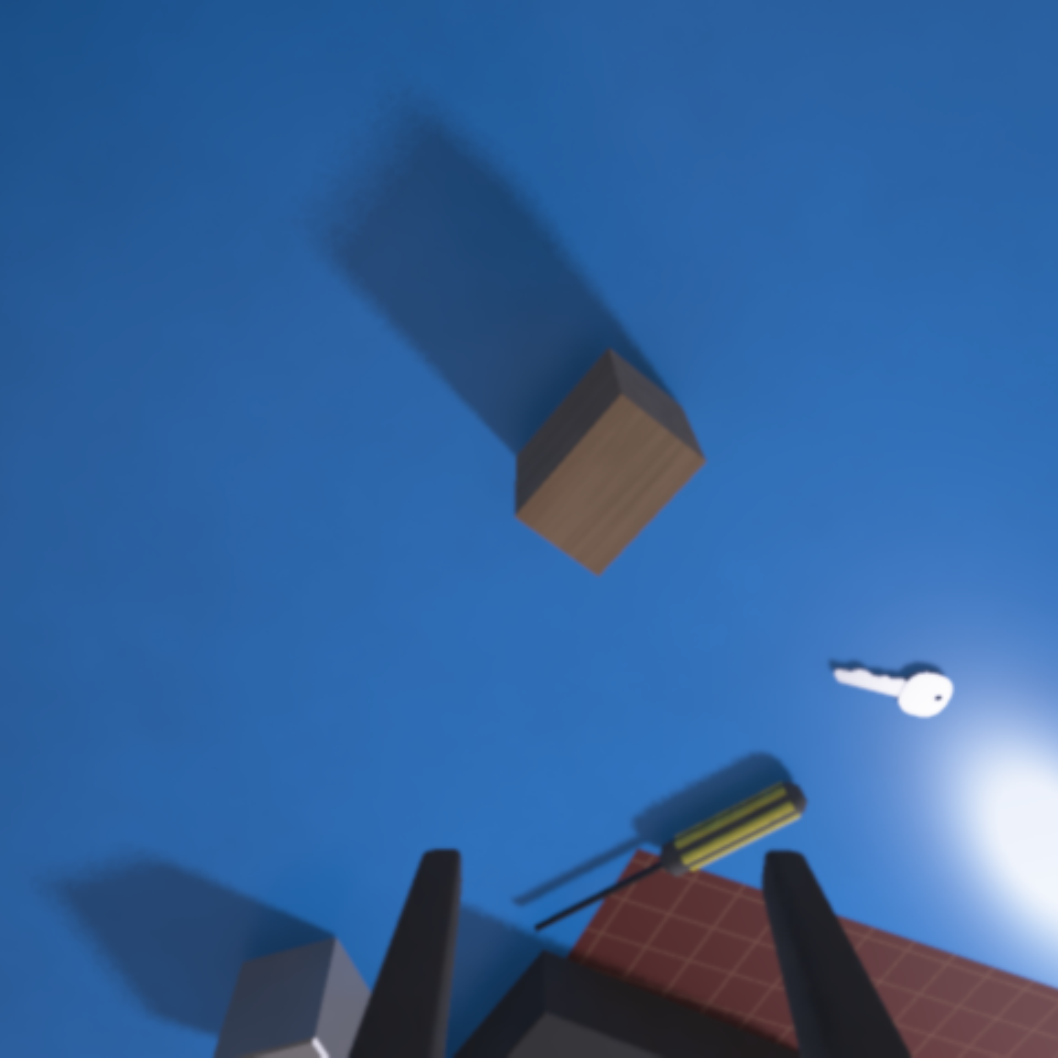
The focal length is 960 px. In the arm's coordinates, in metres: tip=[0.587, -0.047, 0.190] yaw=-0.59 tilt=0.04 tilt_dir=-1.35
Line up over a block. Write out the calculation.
Block: at (605, 463)
Where the gripper would land: (572, 494)
Error right in the picture ≈ 0.009 m
Error up in the picture ≈ 0.010 m
Picture right, in the arm's axes = (cos(yaw), sin(yaw)) = (cos(-0.59), sin(-0.59)) = (0.831, -0.556)
Picture up, in the arm's axes = (-sin(yaw), cos(yaw)) = (0.556, 0.831)
Move = error right × picture right + error up × picture up = 0.009 × (0.831, -0.556) + 0.010 × (0.556, 0.831) = (0.013, 0.003) m
Target = tip + move = (0.587, -0.047) + (0.013, 0.003) = (0.600, -0.044) m
Length of the move = √(0.013² + 0.003²) = 0.013 m
Lined up before moving (within 0.02 m)? 0.013 < 0.02, so yes
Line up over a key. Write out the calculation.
Key: at (907, 691)
Where the gripper would land: (572, 494)
Error right in the picture ≈ 0.134 m
Error up in the picture ≈ -0.105 m
Picture right, in the arm's axes = (cos(yaw), sin(yaw)) = (cos(-0.59), sin(-0.59)) = (0.831, -0.556)
Picture up, in the arm's axes = (-sin(yaw), cos(yaw)) = (0.556, 0.831)
Move = error right × picture right + error up × picture up = 0.134 × (0.831, -0.556) + (-0.105) × (0.556, 0.831) = (0.053, -0.162) m
Target = tip + move = (0.587, -0.047) + (0.053, -0.162) = (0.640, -0.209) m
Length of the move = √(0.053² + (-0.162)²) = 0.170 m
Lined up before moving (within 0.02 m)? 0.170 ≥ 0.02, so no
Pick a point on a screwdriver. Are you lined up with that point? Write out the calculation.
Screwdriver: at (710, 840)
Where the gripper would land: (572, 494)
Error right in the picture ≈ 0.061 m
Error up in the picture ≈ -0.172 m
Picture right, in the arm's axes = (cos(yaw), sin(yaw)) = (cos(-0.59), sin(-0.59)) = (0.831, -0.556)
Picture up, in the arm's axes = (-sin(yaw), cos(yaw)) = (0.556, 0.831)
Move = error right × picture right + error up × picture up = 0.061 × (0.831, -0.556) + (-0.172) × (0.556, 0.831) = (-0.045, -0.177) m
Target = tip + move = (0.587, -0.047) + (-0.045, -0.177) = (0.542, -0.224) m
Length of the move = √((-0.045)² + (-0.177)²) = 0.183 m
Lined up (within 0.02 m)? 0.183 ≥ 0.02, so no
